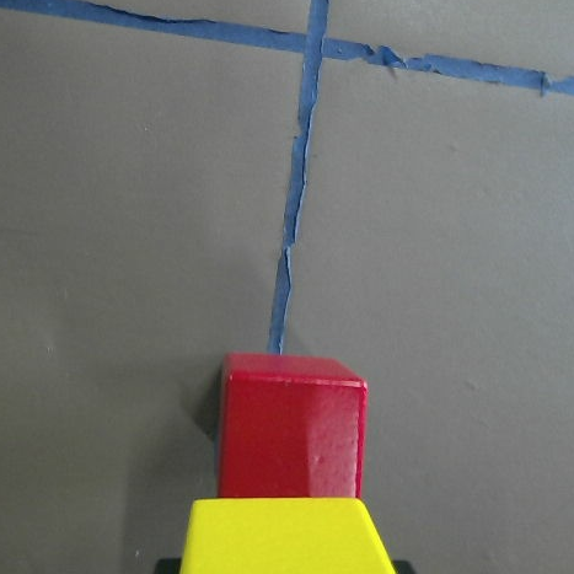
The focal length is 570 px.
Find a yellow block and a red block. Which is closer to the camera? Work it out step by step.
Yellow block: at (239, 536), depth ≈ 14.7 cm
Red block: at (294, 411), depth ≈ 20.8 cm
Depths: 14.7 < 20.8
Answer: yellow block
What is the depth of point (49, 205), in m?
0.289
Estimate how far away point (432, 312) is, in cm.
30.4
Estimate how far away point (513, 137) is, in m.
0.304
